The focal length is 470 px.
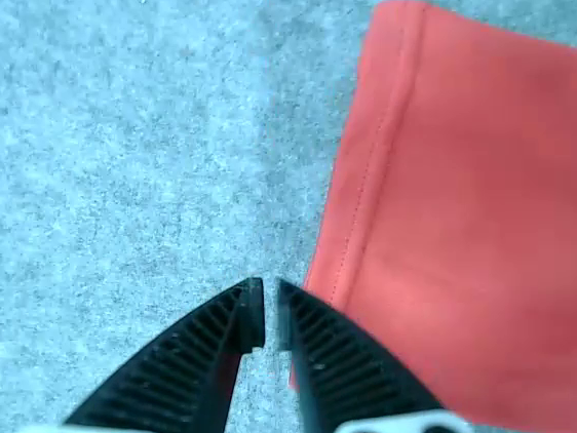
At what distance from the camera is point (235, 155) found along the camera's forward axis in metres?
0.176

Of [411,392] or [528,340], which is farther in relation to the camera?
[528,340]

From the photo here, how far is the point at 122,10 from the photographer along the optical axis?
17.0cm

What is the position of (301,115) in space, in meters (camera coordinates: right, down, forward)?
(0.005, -0.037, 0.173)

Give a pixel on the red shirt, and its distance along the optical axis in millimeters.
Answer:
(476, 231), 168 millimeters

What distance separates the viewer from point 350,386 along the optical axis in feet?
0.291

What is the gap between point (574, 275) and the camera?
0.568 ft

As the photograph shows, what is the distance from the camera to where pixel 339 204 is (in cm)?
17.4

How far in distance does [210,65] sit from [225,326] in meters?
0.103

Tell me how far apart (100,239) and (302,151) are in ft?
0.287

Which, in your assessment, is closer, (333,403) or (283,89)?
(333,403)

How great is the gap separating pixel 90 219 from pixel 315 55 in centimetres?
10.7

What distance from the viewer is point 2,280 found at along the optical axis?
18.9 centimetres

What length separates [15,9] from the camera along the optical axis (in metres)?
0.173

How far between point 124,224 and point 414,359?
12.3 centimetres

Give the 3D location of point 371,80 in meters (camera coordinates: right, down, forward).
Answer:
(0.030, -0.049, 0.169)

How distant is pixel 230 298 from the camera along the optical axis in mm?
122
